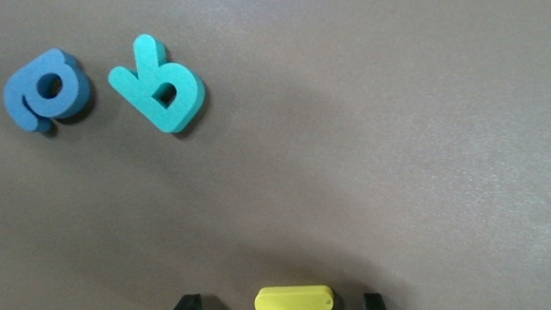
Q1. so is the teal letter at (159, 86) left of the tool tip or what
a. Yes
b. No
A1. a. Yes

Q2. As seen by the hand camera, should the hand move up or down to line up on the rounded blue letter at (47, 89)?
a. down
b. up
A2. b. up

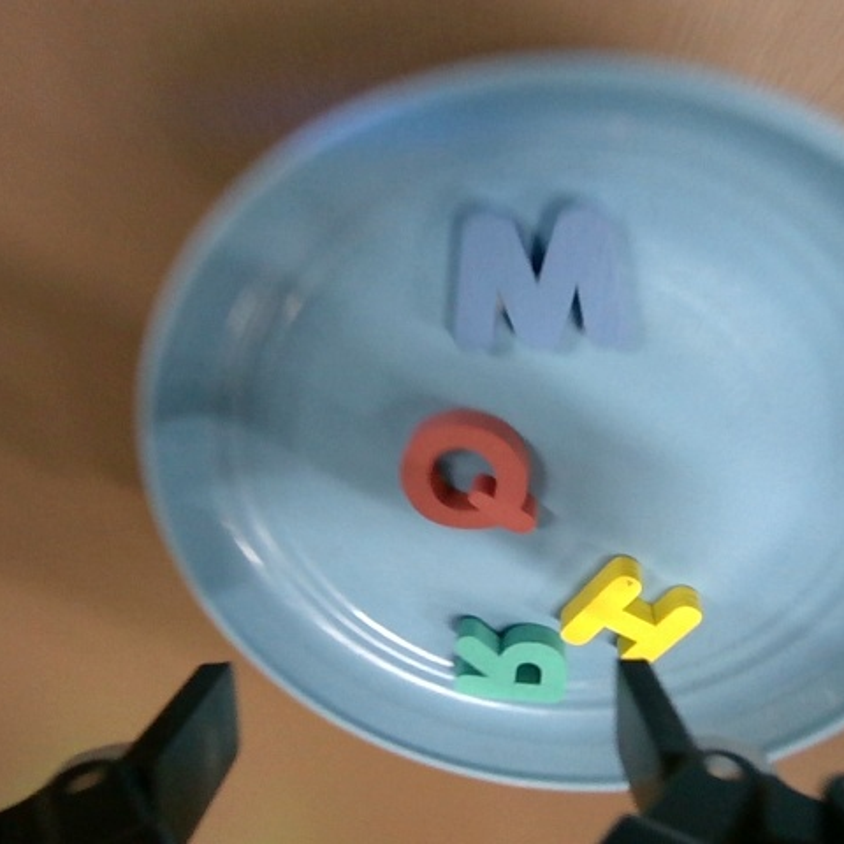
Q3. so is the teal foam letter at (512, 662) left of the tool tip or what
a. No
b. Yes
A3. a. No

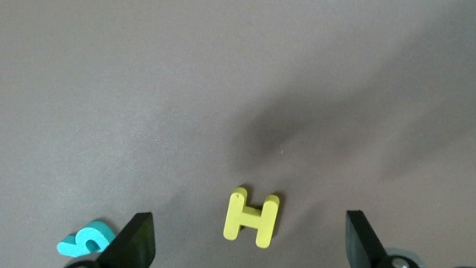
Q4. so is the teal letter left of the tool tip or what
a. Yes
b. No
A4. a. Yes

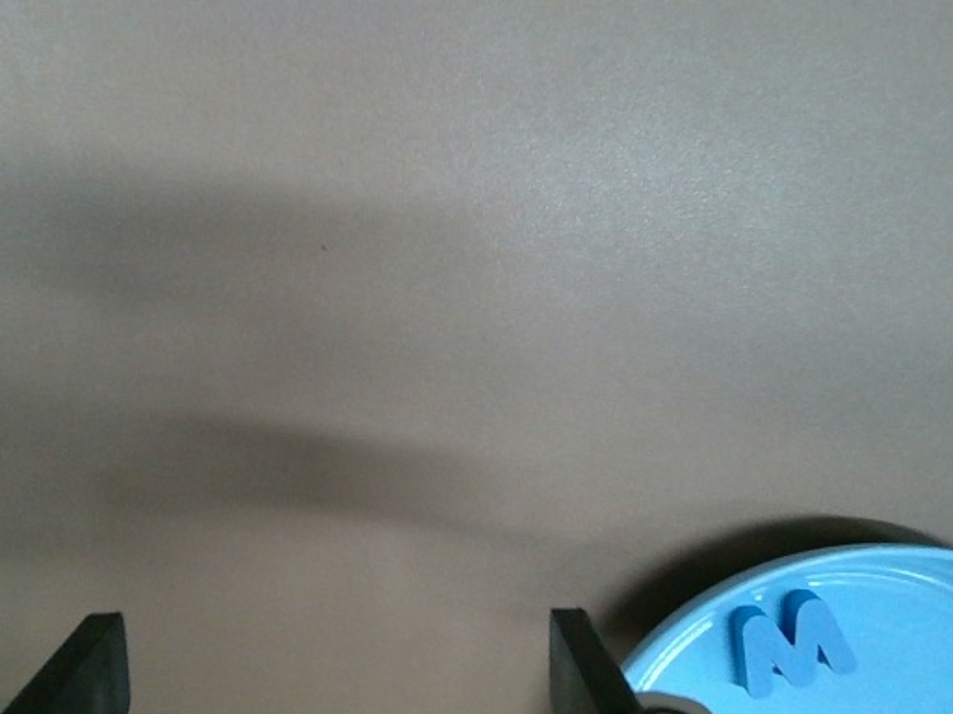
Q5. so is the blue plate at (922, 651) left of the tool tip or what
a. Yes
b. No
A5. b. No

